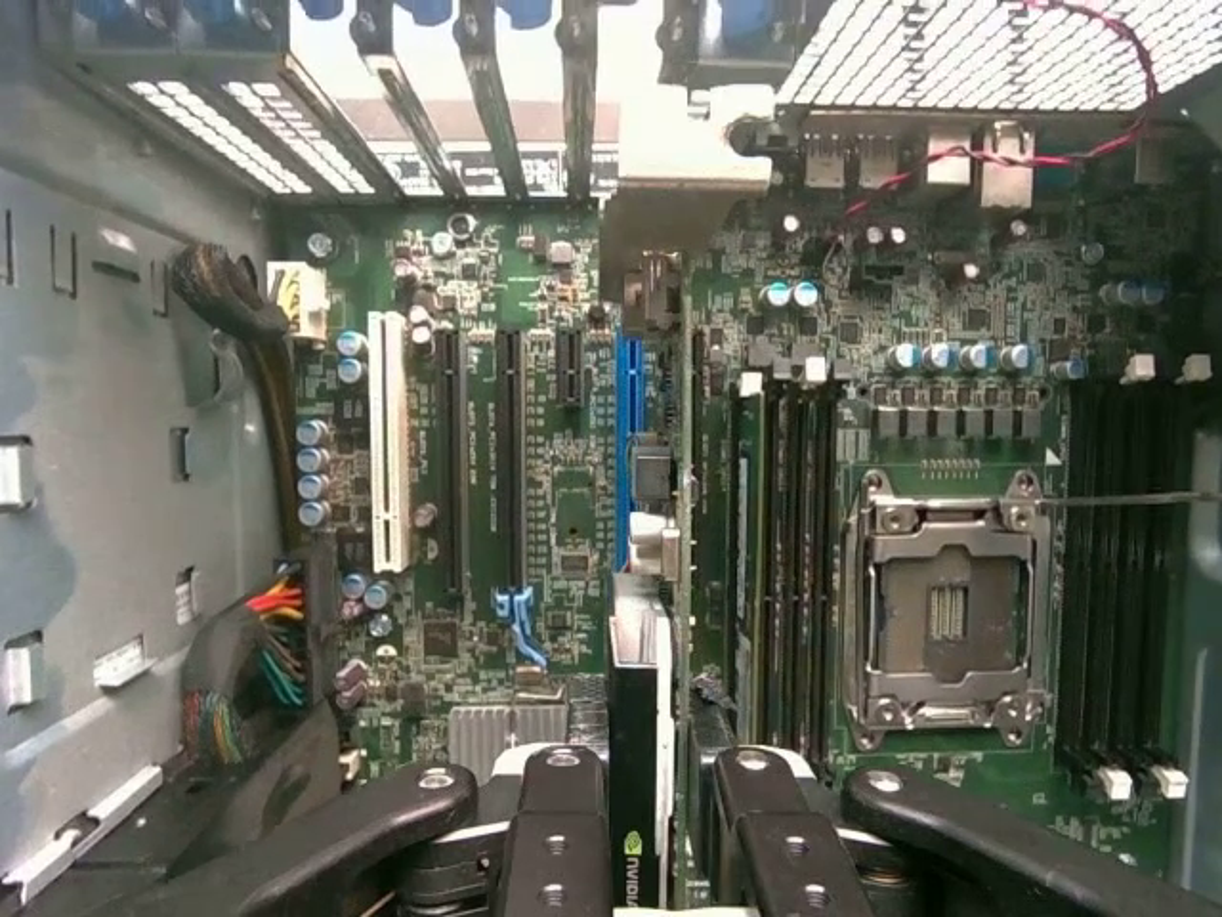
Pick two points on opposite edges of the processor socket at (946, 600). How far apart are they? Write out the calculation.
Physical size: about 8.4 cm
Opposite edges: (945, 727), (947, 498)
Size in pixels = sqrt((947 - 945)^2 + (727 - 498)^2) = 229 px
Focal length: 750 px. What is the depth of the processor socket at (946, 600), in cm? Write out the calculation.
Depth = focal length * physical size / size in pixels = 750 * 8.4 / 229 = 27.5 cm
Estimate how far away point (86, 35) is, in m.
0.14
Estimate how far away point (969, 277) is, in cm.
25.5
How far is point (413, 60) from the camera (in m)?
0.15
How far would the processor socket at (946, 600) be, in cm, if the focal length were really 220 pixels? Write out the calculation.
Depth = focal length * physical size / size in pixels = 220 * 8.4 / 229 = 8.1 cm
